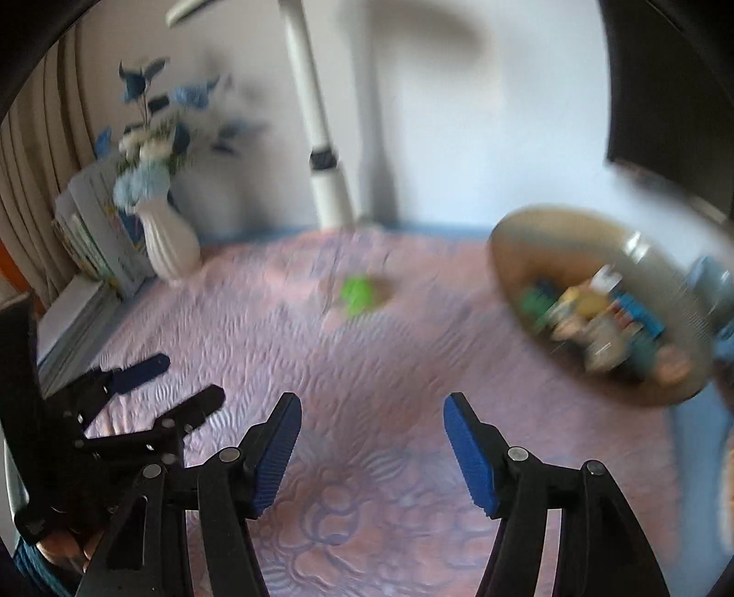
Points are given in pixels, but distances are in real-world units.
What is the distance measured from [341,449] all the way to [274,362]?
0.113 metres

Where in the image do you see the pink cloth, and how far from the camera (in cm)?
(367, 368), 24.8 cm

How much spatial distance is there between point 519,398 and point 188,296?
0.442 meters

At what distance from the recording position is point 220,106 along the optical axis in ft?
1.036

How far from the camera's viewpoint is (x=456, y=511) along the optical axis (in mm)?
155

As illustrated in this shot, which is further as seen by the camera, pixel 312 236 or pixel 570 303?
pixel 312 236

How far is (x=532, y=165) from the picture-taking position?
0.308 m

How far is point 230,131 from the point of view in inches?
12.82

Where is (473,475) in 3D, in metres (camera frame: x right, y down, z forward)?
(0.033, 0.047, 0.076)

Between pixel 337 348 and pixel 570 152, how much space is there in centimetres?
41.5

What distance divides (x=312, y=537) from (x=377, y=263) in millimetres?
285

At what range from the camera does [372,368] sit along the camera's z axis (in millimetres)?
247

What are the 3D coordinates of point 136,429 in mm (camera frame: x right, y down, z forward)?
(-260, 116, 221)

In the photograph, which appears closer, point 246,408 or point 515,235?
point 246,408

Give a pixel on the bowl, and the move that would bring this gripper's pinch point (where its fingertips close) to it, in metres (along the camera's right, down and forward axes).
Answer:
(514,257), offset (0.157, -0.110, 0.145)

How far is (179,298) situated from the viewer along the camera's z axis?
37.0cm

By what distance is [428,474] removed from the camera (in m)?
0.177

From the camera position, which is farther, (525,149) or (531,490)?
(525,149)

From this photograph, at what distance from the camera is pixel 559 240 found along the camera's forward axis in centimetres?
28.7
